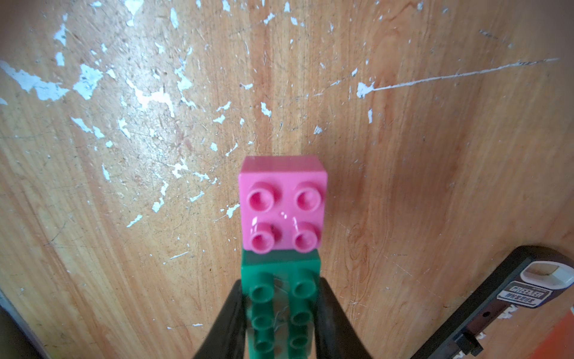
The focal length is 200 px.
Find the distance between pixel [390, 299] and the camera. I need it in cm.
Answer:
That's 25.3 centimeters.
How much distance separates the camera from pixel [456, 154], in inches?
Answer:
Close to 7.1 inches.
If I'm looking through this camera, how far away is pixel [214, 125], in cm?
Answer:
Approximately 15.6 centimeters.
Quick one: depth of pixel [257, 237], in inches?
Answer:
Roughly 3.0 inches from the viewpoint.
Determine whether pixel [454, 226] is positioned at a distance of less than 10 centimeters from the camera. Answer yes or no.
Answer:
no
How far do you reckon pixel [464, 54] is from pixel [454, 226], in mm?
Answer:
Roughly 157 millimeters.
